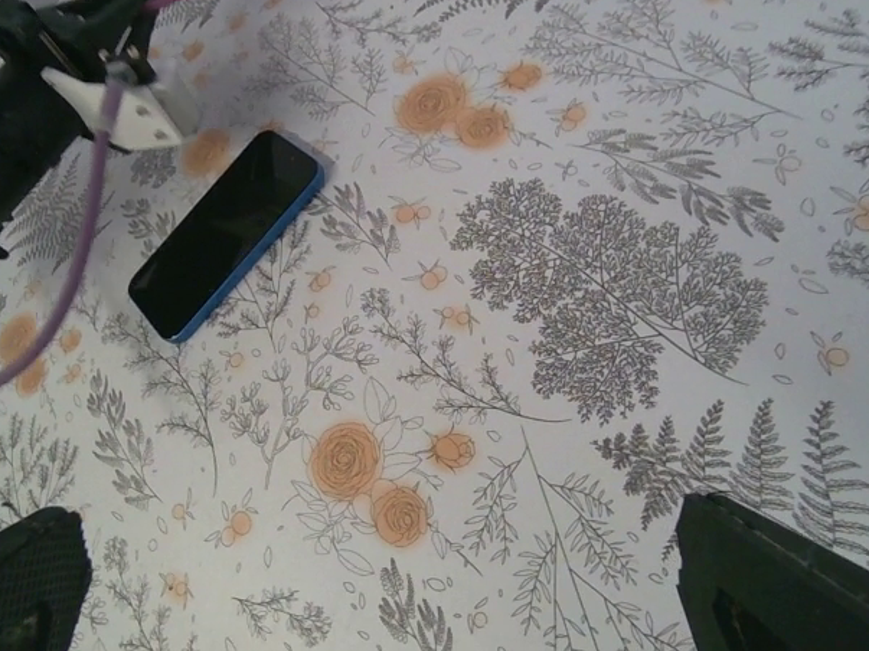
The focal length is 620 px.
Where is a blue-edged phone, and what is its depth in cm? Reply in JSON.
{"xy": [193, 270], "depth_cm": 39.5}
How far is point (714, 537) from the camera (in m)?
0.087
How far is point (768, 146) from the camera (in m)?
0.288
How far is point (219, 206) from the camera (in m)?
0.407
